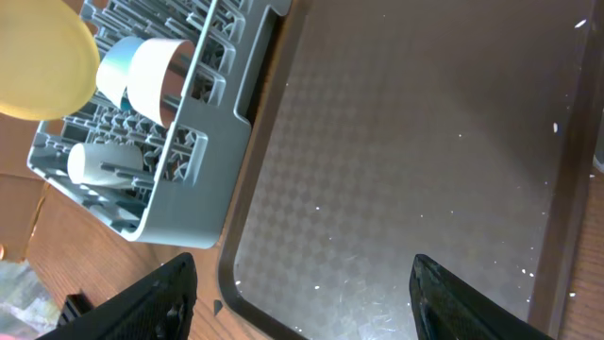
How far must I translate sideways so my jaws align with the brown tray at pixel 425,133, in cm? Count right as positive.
+10.9

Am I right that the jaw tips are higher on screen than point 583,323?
yes

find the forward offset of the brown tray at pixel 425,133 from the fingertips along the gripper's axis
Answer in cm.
18.5

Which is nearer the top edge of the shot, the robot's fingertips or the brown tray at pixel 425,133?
the brown tray at pixel 425,133

